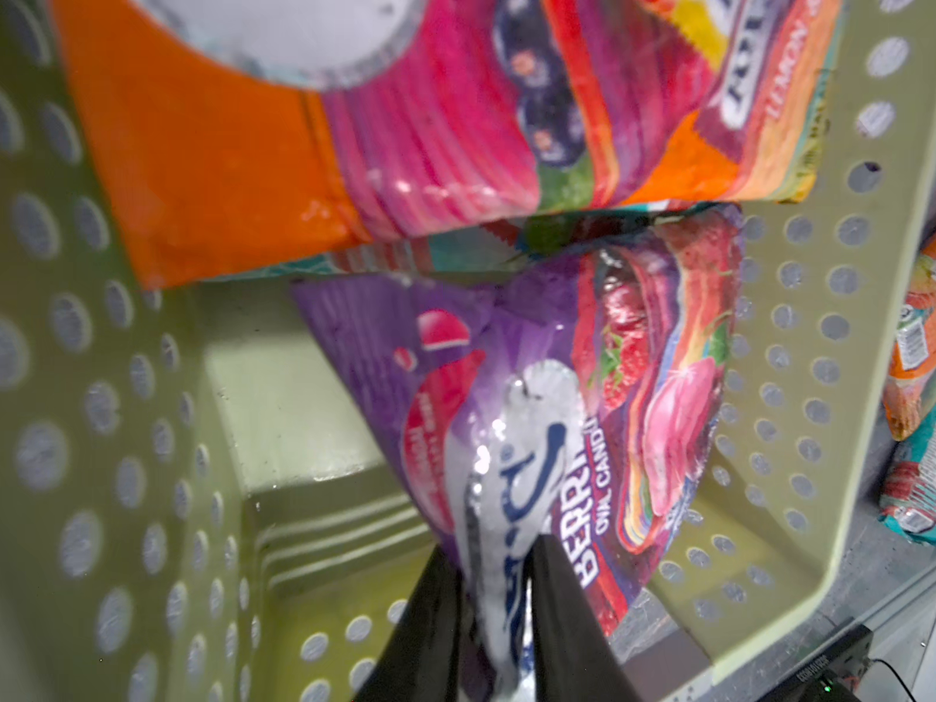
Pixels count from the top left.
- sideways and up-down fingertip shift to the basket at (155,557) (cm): left 6, up 2
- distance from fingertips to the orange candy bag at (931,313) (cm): 36
